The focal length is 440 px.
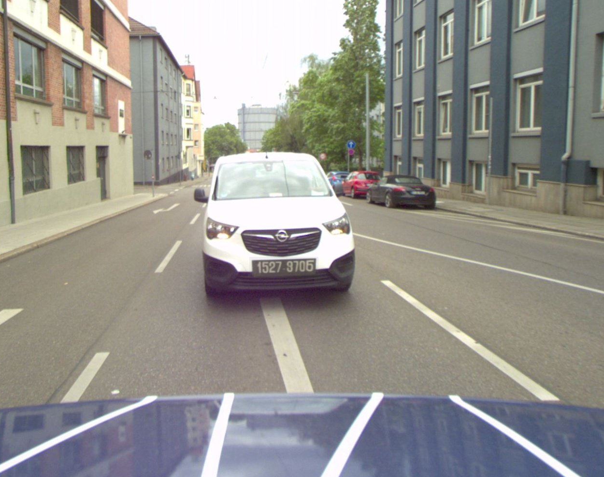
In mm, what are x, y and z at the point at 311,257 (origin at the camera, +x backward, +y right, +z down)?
(-4712, 58, 174)

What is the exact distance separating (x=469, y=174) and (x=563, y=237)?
8.92 m

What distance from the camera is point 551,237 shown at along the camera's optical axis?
40.2 feet

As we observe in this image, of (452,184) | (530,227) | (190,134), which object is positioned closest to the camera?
(530,227)

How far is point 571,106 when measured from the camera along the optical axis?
570 inches

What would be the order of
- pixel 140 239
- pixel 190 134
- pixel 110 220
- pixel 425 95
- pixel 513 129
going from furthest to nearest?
pixel 190 134 > pixel 425 95 > pixel 513 129 > pixel 110 220 > pixel 140 239

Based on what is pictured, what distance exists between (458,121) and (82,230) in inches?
662

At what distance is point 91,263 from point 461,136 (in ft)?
57.8

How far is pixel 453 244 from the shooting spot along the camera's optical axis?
1040 cm

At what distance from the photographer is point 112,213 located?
16.3 m

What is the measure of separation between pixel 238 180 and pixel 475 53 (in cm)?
1659

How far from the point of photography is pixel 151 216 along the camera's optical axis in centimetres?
1631

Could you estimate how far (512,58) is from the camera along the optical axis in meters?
17.0

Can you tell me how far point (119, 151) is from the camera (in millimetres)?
23569

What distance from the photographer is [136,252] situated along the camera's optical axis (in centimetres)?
905

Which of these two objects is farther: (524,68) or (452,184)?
(452,184)

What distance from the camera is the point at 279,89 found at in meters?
60.5

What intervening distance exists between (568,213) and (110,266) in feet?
45.0

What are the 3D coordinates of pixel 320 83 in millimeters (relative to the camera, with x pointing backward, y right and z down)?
(-48269, 1744, -17363)

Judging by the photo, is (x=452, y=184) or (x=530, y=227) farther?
(x=452, y=184)

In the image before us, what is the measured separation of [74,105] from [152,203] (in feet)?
22.8

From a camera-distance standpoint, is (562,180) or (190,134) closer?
(562,180)

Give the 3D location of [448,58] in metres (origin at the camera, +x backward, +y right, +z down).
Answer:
(-21.90, 6.95, -8.83)
